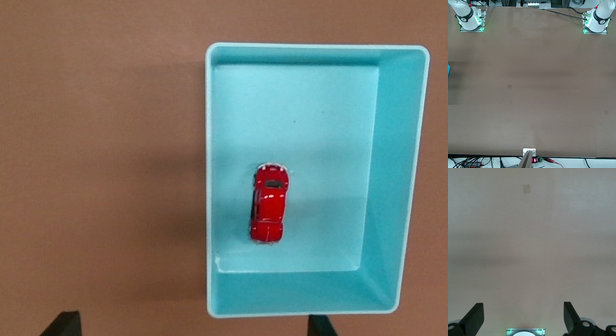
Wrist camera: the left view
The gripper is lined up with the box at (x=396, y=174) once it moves 23 cm to the right and 4 cm up.
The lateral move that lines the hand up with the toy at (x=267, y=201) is 7 cm to the right.
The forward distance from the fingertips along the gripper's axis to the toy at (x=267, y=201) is 34 cm.
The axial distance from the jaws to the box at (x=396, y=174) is 31 cm.
